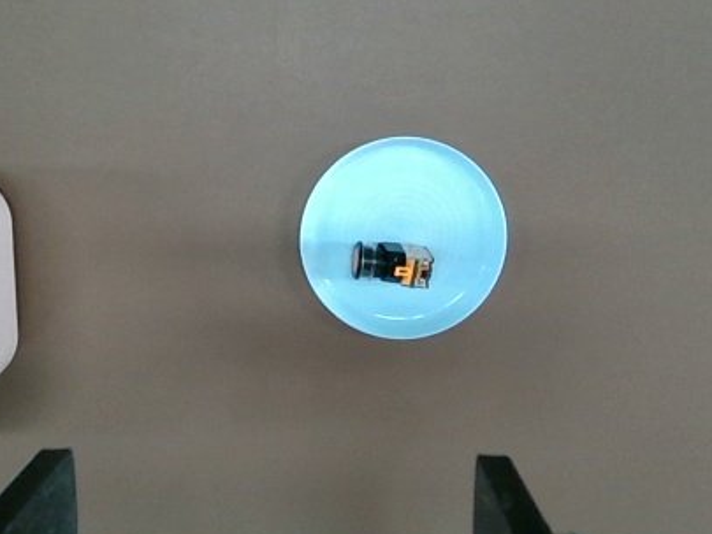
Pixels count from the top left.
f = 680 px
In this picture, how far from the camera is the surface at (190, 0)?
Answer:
57.4 cm.
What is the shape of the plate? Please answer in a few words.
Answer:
Round, like a circle.
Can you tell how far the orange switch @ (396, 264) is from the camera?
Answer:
59.8 cm.
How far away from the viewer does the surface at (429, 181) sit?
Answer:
61.6 cm.
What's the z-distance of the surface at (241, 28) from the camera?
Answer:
58.2 cm.
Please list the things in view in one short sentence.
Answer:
In view are a light blue plate, a small black, orange and silver component, part of a white object, two dark gripper fingers, and a plain brownish-grey surface.
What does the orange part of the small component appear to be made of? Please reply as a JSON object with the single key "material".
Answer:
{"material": "plastic"}
